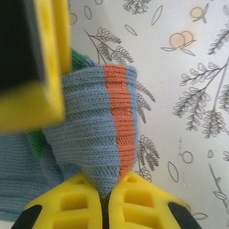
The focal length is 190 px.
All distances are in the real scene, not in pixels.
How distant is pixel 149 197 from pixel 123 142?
0.023 m

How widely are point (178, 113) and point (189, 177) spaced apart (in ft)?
0.118

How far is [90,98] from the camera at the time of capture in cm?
7.4

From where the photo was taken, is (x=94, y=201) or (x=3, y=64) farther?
(x=94, y=201)

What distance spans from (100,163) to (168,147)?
5.1 centimetres

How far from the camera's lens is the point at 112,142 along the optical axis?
73 millimetres

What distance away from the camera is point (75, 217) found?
57 millimetres

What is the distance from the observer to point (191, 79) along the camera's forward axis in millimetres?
111

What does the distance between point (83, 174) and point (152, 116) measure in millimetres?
52

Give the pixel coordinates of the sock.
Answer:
(90, 124)

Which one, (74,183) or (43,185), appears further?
(43,185)

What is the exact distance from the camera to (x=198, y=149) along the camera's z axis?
10.5cm

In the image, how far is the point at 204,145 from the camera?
10.5 cm

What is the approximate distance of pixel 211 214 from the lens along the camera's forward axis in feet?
0.328

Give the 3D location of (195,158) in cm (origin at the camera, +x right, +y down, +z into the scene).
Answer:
(4.5, 2.5, 10.5)

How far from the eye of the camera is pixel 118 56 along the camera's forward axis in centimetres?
12.0

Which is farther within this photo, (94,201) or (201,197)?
(201,197)

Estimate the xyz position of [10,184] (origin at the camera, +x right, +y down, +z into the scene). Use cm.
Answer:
(-6.7, 4.5, 11.5)
